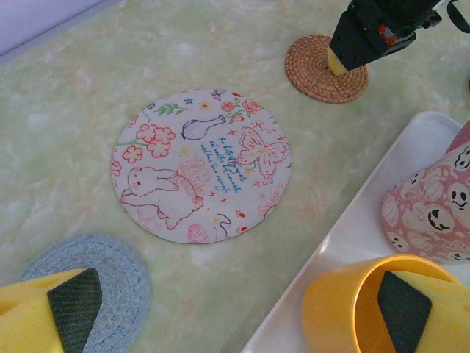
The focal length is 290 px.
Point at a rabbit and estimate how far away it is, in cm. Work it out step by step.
Location: (163, 193)
Edges: (128, 183), (202, 199)
Span in the image = sqrt((202 - 128)^2 + (199 - 183)^2) = 76 px
Actual span: about 7.4 cm
Distance = focal length * actual span / span in the image = 290 * 7.4 / 76 = 28.2 cm
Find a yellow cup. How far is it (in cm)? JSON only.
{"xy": [338, 309], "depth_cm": 17.3}
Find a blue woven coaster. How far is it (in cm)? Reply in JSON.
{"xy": [111, 276], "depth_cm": 24.2}
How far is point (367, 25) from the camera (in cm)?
26.2
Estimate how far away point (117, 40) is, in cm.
34.8
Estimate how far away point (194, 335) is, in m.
0.235
